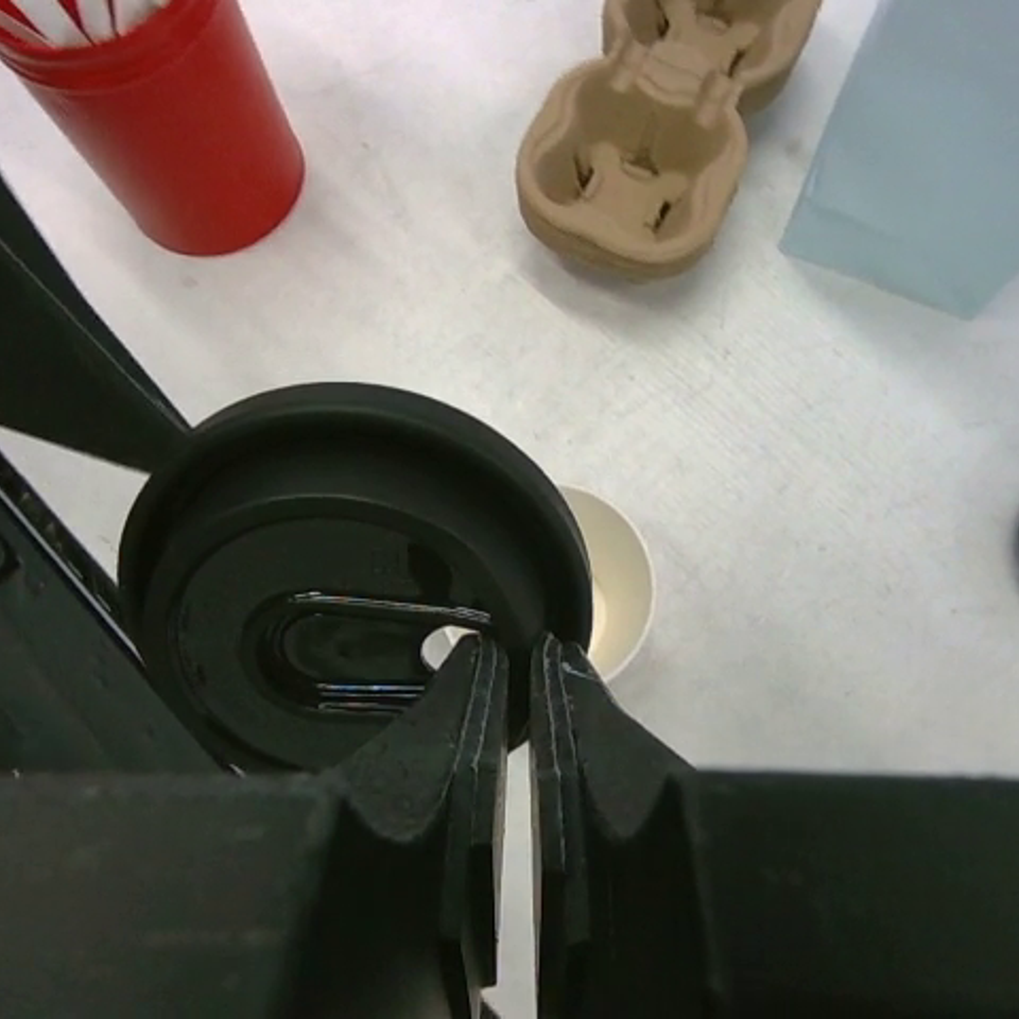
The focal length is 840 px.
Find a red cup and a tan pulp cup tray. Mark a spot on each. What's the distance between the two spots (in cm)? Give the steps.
Red cup: pixel (170, 107), depth ≈ 37.0 cm
Tan pulp cup tray: pixel (633, 158), depth ≈ 45.4 cm
Gap across the image ≈ 21.8 cm
Depth gap = 45.4 - 37.0 = 8.4 cm
Straight-line distance = sqrt(gap across the image^2 + depth gap^2) = sqrt(21.8^2 + 8.4^2) = 23.4 cm
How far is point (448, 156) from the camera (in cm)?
48.9
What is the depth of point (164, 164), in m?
0.40
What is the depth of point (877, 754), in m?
0.40
